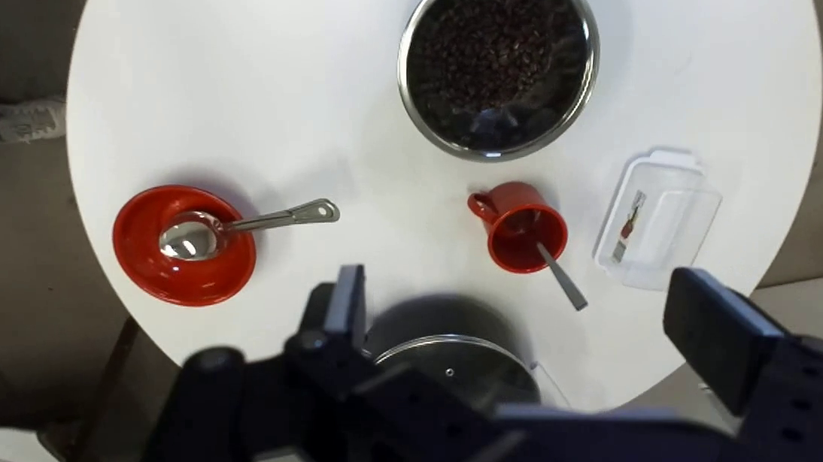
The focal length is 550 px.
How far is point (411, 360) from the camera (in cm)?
67.7
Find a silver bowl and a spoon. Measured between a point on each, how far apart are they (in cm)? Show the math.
Silver bowl: at (534, 123), depth ≈ 60.4 cm
Spoon: at (571, 291), depth ≈ 64.6 cm
Offset in the image plane ≈ 19.6 cm
Depth offset = 64.6 - 60.4 = 4.2 cm
Straight-line distance = √(offset in the image plane² + depth offset²) = √(19.6² + 4.2²) = 20.0 cm
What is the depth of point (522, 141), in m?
0.593
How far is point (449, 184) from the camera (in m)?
0.686
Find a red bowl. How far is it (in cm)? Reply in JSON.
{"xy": [186, 283], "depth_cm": 68.7}
